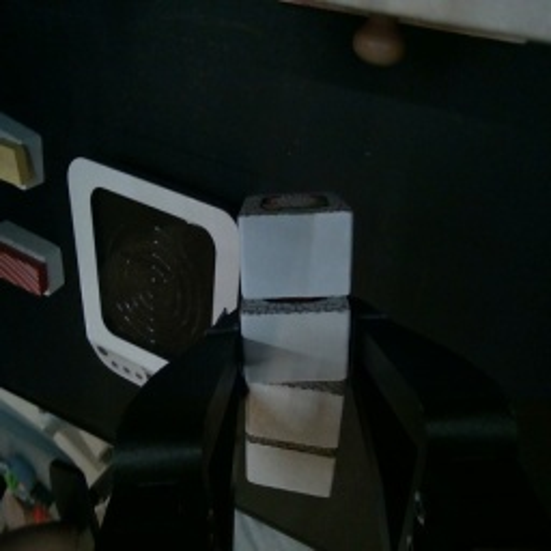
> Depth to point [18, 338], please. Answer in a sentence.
The distance from the camera to point [18, 338] is 46.4 centimetres.
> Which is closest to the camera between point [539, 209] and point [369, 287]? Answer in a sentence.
Comparing how far point [539, 209] and point [369, 287] are from the camera, the nearer is point [539, 209].
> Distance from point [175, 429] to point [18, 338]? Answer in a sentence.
The distance separating point [18, 338] and point [175, 429] is roughly 51.8 centimetres.
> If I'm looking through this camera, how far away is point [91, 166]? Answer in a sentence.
The range from the camera to point [91, 166] is 29.6 centimetres.
